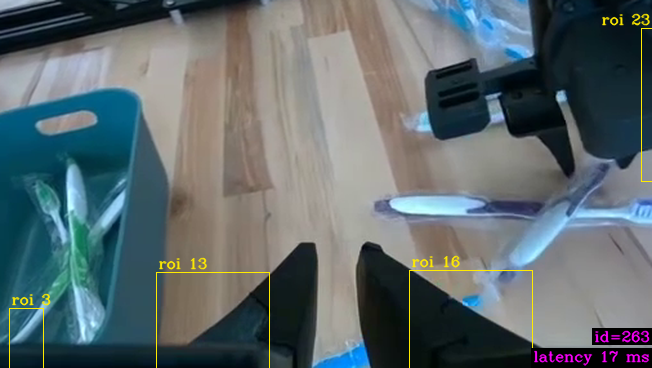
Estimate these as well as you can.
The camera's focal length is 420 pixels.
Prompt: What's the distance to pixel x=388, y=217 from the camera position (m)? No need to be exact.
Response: about 0.30 meters

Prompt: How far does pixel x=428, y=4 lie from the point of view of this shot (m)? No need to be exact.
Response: about 0.44 meters

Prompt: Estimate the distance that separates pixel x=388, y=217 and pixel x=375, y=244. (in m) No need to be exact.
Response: about 0.02 meters

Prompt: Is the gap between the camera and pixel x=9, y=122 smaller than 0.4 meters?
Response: yes

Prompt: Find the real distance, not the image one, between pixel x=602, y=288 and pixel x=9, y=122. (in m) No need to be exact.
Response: about 0.41 meters

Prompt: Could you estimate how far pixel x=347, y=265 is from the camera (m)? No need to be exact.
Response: about 0.28 meters

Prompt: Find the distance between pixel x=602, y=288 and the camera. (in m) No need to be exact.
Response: about 0.25 meters

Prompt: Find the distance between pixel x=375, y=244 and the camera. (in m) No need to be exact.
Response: about 0.29 meters

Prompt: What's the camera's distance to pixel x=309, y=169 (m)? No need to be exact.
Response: about 0.33 meters

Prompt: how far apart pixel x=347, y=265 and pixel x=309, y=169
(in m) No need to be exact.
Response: about 0.09 meters

